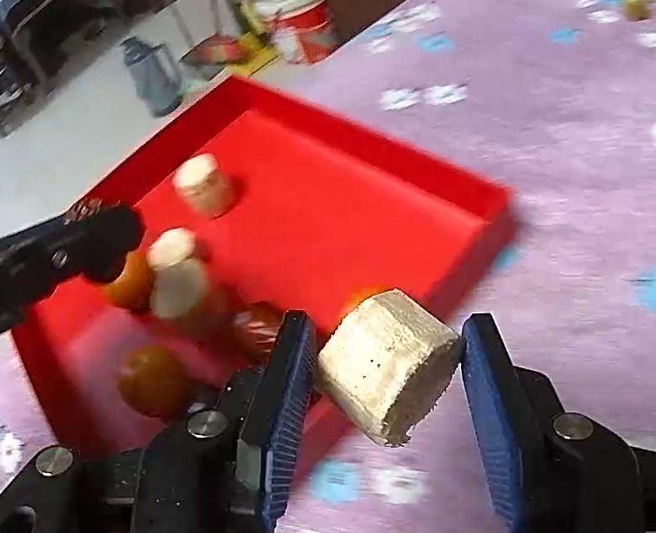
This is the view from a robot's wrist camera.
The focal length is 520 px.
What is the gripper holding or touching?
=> It is holding a pale, chunky piece with rough edges between its two blue pads.
Tell me which of the purple floral tablecloth at (644, 200) and pixel (92, 122) is more distant from the lens.
=> Pixel (92, 122).
Tell me which of pixel (337, 275) and pixel (156, 405) is more distant from the lens.
=> Pixel (337, 275).
Can you tell how far pixel (24, 108) is from the camera?
=> 3020 mm.
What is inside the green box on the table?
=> The box is red, not green; it holds pale cylindrical pieces and round orange and reddish items.
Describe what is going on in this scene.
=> A black gripper with blue pads is working above a table covered with a patterned purple cloth. Beneath it is an open red box containing pale cylindrical pieces and some round orange and reddish items. In the background there is a light floor with a grey jug and a red and white bucket.
